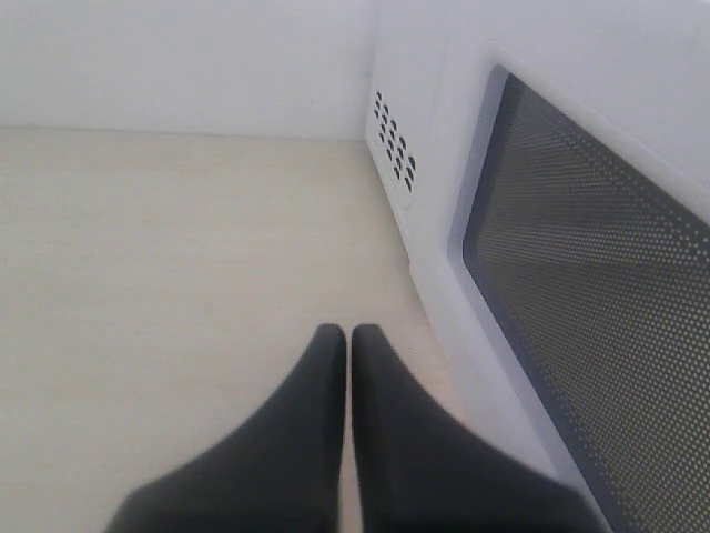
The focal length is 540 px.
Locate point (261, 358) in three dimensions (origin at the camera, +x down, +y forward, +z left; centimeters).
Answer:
(7.6, 35.6, 6.0)

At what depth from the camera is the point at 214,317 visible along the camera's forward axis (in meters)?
0.38

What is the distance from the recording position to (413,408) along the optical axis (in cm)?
7.9

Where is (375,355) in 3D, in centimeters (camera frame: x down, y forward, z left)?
(2.0, 9.8, -0.4)

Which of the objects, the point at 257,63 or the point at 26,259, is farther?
the point at 257,63

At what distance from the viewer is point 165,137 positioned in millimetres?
614

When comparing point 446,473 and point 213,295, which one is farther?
point 213,295

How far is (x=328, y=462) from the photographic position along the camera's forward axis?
65 millimetres

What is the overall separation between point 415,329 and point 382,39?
0.31 m

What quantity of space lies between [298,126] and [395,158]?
0.17 meters

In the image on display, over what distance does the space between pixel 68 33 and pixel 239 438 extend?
580 mm

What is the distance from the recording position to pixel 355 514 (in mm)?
278

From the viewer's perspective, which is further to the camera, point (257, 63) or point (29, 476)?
point (257, 63)

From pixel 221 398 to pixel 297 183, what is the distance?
0.28 m

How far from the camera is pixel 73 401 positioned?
1.030 feet

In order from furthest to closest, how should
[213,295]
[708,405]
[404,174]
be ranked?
1. [404,174]
2. [213,295]
3. [708,405]

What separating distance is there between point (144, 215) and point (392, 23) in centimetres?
28.7

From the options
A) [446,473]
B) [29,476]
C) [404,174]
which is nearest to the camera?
[446,473]

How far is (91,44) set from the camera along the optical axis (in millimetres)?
545

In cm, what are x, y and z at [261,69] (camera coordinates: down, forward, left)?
(-18.4, 58.5, 9.8)

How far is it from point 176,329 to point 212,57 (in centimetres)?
32.1

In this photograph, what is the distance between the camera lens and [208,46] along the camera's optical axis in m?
0.56

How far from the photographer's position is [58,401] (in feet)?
1.03
